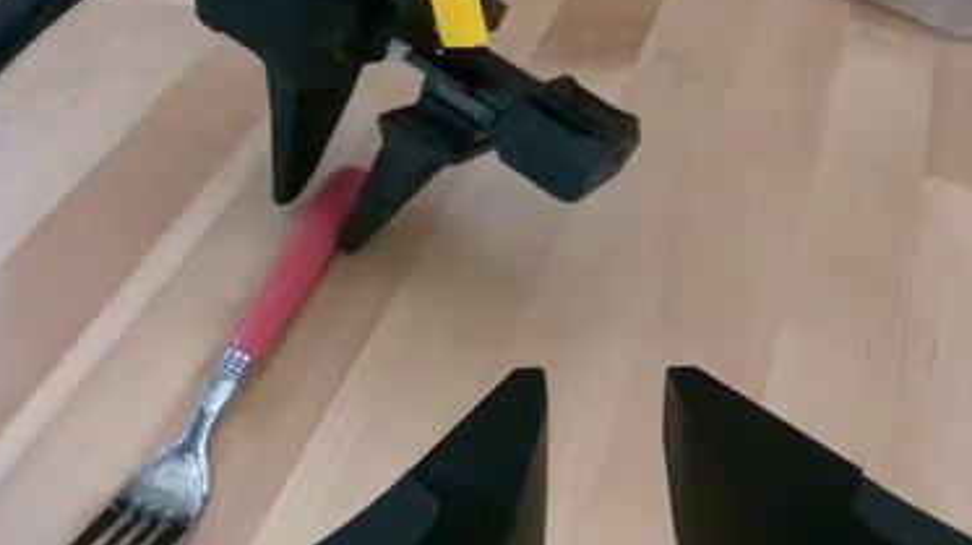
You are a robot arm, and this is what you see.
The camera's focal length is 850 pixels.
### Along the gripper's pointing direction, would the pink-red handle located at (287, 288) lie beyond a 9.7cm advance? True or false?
true

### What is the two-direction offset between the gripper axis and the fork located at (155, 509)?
12.6cm left; 10.9cm down

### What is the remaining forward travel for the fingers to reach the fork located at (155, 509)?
12.2cm

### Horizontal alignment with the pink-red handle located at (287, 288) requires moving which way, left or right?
left

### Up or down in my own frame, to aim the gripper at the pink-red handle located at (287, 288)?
down

